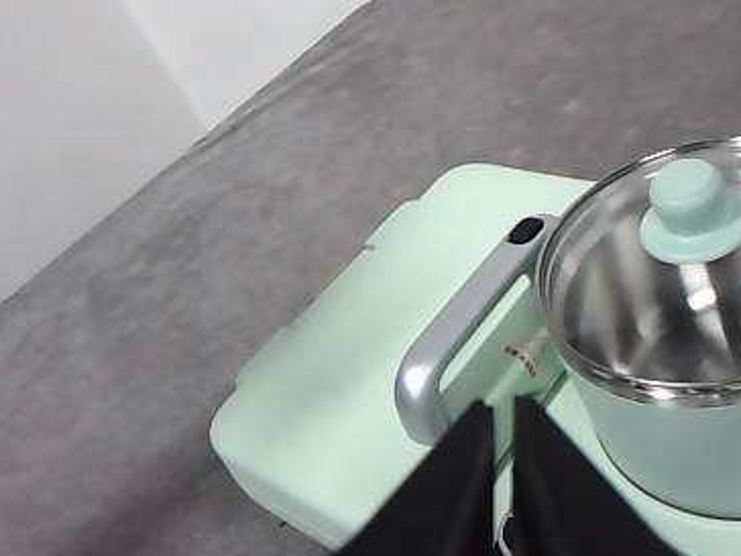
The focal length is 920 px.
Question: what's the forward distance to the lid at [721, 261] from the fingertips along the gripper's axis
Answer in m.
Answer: Approx. 0.27 metres

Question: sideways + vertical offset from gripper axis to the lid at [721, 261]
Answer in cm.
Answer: 10 centimetres to the right, then 10 centimetres down

